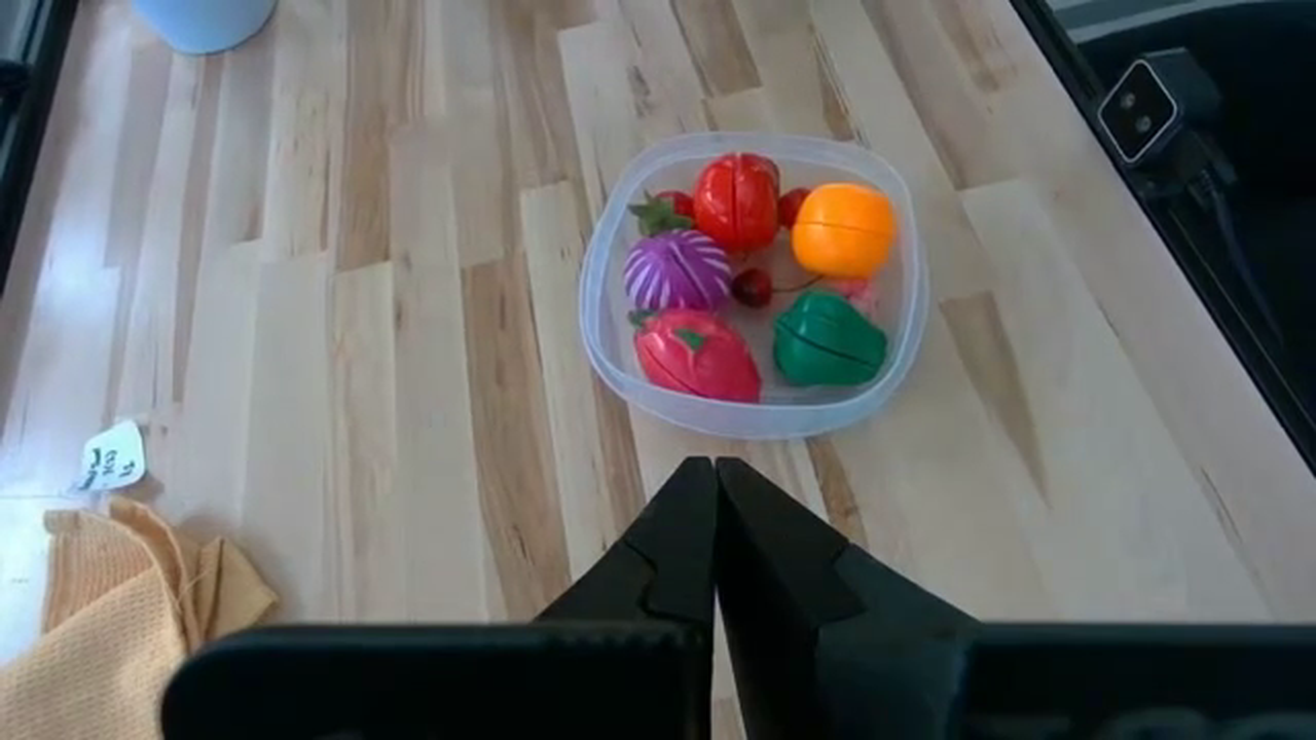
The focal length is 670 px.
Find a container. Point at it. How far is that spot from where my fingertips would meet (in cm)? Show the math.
Where the fingertips would meet: at (724, 492), depth: about 11.0 cm
Container: at (802, 412), depth: about 33.5 cm
Forward = object depth - fingertip depth = 33.5 - 11.0 = 22.5 cm
Right of the fingertips: about 6.0 cm
Down from the fingertips: about -0.1 cm
Total distance = sqrt(forward^2 + right^2 + down^2) = sqrt(22.5^2 + 6.0^2 + (-0.1)^2) = 23.3 cm
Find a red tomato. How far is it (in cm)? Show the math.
Position in the image: (737, 188)
Opposite edges: (736, 155), (736, 251)
Size in the image = 251 - 155 = 96 px
True size: about 5.2 cm
Depth = focal length * true size / size in the image = 670 * 5.2 / 96 = 36.3 cm
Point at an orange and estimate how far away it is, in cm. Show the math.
Position in the image: (844, 235)
Opposite edges: (794, 227), (895, 233)
Size in the image = sqrt((895 - 794)^2 + (233 - 227)^2) = 101 px
True size: about 5.1 cm
Depth = focal length * true size / size in the image = 670 * 5.1 / 101 = 33.8 cm
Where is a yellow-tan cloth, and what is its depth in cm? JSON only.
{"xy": [153, 593], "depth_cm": 34.1}
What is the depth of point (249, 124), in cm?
48.9
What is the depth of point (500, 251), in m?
0.417
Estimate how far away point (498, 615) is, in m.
0.330
